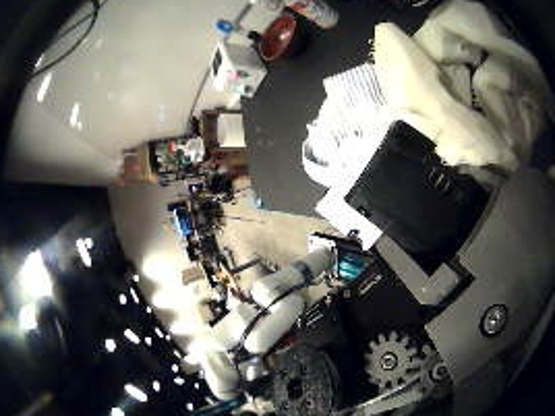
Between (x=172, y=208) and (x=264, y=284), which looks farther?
(x=172, y=208)

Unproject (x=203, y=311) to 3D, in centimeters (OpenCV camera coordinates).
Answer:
(-296.1, 411.2, 524.8)

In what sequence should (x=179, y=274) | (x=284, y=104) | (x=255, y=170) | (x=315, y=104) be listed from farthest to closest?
(x=179, y=274)
(x=255, y=170)
(x=284, y=104)
(x=315, y=104)

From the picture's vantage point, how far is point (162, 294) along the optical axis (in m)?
4.873

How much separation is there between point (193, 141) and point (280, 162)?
1110 mm

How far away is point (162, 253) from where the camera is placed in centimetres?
502.1

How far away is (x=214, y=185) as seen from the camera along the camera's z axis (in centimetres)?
366.9

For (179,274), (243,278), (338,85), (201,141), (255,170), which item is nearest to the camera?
(338,85)

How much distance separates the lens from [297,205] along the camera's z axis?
58.2cm

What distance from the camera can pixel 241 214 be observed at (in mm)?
3405

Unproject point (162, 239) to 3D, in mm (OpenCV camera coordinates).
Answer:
(-4260, 1170, 5024)

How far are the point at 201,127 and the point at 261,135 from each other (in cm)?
96.8

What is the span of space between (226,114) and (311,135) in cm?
106.5

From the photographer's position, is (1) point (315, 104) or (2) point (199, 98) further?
(2) point (199, 98)

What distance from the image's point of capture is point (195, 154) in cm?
138.0

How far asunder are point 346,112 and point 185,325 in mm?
8281

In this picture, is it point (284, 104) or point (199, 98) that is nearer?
point (284, 104)

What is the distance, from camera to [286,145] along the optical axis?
22.01 inches

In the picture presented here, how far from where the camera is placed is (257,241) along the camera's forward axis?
300.9 cm

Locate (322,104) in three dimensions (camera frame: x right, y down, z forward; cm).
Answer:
(12.8, -30.5, 39.5)

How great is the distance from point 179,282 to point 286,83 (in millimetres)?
7076

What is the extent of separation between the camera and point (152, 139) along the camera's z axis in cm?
167.9

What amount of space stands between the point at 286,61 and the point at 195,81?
0.836m
